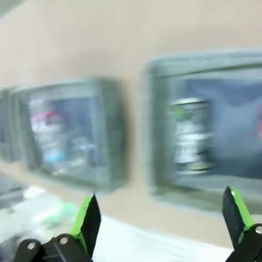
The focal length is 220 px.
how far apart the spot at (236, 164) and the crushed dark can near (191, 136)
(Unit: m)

Approx. 0.087m.

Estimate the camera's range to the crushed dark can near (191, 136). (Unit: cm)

Approx. 36.5cm.

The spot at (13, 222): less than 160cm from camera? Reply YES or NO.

YES.

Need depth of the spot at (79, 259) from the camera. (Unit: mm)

Approx. 83mm.

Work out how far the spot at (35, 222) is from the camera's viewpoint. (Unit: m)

Approx. 0.806m.

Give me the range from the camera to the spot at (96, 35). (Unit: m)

Approx. 0.458m.

